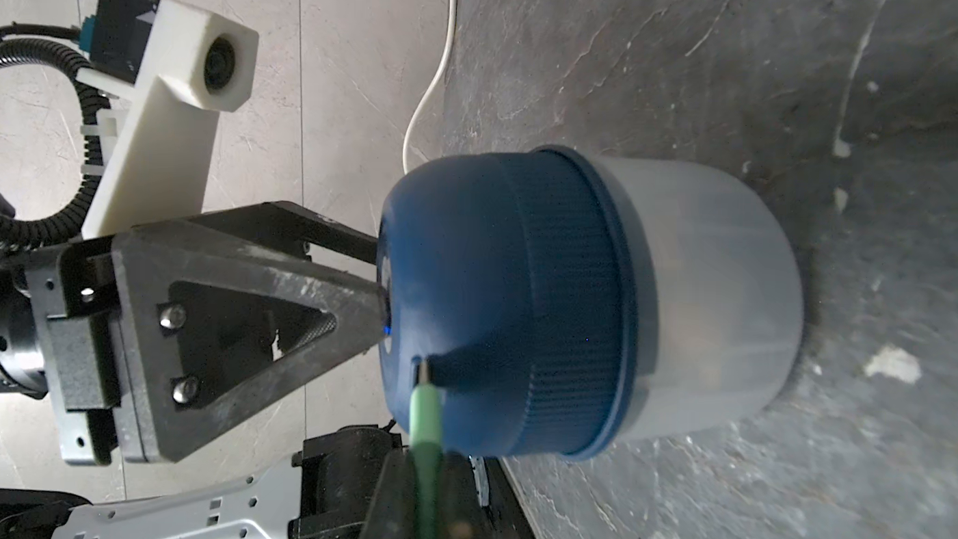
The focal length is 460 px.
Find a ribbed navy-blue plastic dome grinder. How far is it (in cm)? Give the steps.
Position in the image: (506, 276)
Endpoints: (389, 307), (636, 301)
Span in the image = √((636 − 389)² + (307 − 301)²) = 247 px
Physical span ≈ 6.1 cm
Distance = focal length × physical span / span in the image = 460 × 6.1 / 247 = 11.4 cm
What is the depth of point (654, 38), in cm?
18.9
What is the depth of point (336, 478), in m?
0.349
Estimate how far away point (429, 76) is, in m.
0.635
